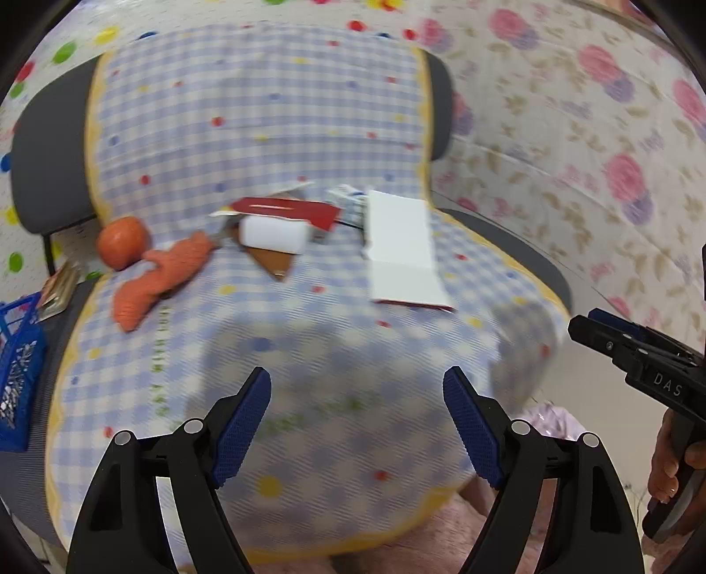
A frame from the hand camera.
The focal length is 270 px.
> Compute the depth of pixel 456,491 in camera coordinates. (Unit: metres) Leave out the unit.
0.19
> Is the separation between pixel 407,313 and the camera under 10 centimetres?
No
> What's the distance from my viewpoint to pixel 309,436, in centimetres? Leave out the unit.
15
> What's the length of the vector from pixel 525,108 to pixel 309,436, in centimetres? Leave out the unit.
74
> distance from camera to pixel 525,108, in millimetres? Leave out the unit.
427
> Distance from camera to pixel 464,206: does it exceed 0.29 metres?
Yes
